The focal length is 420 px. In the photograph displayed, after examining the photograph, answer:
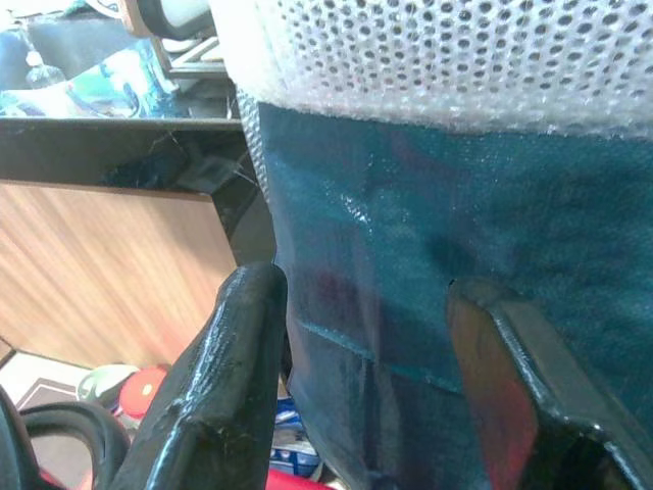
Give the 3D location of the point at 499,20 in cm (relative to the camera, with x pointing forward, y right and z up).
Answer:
(17.0, 7.0, 9.2)

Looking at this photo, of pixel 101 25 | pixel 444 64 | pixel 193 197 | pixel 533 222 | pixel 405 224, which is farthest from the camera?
pixel 101 25

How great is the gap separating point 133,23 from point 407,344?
373 millimetres

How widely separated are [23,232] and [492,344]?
0.91 metres

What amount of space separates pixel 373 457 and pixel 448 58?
16.81 inches

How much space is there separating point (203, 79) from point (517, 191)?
34.7cm

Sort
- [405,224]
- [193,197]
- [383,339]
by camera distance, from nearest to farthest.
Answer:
1. [405,224]
2. [383,339]
3. [193,197]

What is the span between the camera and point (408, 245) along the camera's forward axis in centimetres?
29.0

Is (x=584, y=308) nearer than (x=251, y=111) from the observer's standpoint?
Yes

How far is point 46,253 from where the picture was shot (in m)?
0.79

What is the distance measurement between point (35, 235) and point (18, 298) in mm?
286

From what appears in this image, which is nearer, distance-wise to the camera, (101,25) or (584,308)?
(584,308)

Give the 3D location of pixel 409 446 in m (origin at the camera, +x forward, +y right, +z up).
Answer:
(0.411, 0.079, -0.200)

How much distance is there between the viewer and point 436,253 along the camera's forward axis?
28.1cm

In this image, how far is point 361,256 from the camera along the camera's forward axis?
0.32m

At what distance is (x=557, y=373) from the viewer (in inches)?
2.46

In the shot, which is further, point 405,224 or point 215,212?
point 215,212

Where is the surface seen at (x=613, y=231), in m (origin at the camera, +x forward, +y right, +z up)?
(0.223, 0.153, 0.008)

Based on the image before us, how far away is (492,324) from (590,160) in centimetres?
16.7

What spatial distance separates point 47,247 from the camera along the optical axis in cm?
77.1

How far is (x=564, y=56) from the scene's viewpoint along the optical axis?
170 millimetres

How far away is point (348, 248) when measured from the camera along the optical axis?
1.069 ft

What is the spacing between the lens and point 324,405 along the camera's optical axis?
0.50 m
